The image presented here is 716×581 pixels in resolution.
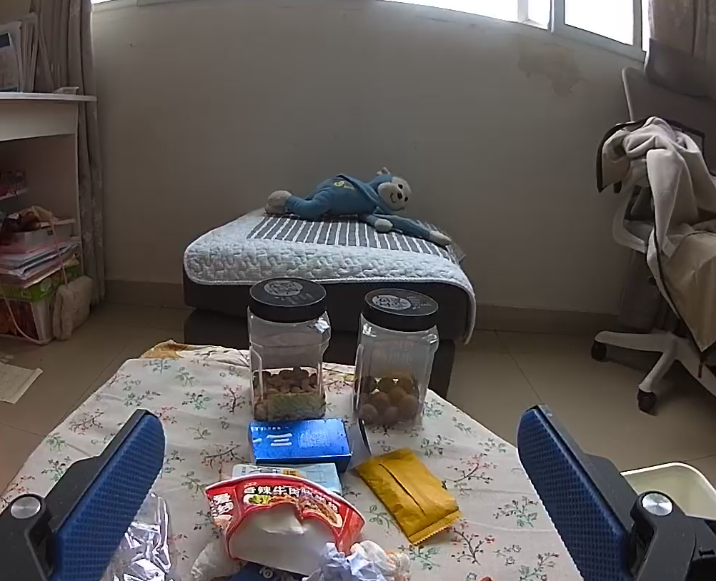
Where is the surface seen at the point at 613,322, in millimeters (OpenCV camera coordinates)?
(1003, 123, 1522)

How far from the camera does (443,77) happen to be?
1250 millimetres

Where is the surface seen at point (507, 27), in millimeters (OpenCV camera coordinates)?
(495, -856, 1194)

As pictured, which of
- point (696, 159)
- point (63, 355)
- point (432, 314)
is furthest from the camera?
point (63, 355)

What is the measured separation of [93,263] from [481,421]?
1.306 meters

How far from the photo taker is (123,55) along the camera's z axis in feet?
3.841

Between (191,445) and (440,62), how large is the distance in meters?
1.261

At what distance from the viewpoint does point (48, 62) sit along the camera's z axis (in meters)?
1.019

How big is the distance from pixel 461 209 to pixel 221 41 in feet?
3.109

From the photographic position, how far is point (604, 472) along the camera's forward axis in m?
0.081

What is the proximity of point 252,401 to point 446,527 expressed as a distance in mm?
289

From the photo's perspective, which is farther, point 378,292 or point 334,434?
point 378,292

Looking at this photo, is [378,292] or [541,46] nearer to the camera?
[378,292]

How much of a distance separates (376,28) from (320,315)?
108.7 cm

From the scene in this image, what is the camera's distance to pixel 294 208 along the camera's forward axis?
109.2 centimetres

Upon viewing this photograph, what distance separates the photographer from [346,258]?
0.833 metres

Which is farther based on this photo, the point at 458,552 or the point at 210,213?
the point at 210,213

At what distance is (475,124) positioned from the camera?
1.302 meters

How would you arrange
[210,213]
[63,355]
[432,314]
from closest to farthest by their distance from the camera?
1. [432,314]
2. [63,355]
3. [210,213]

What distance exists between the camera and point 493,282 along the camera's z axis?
1.481 meters

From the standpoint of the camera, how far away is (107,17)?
111.7 cm

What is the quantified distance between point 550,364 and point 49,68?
6.176 feet

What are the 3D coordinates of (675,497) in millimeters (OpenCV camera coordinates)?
(457, 294, 456)
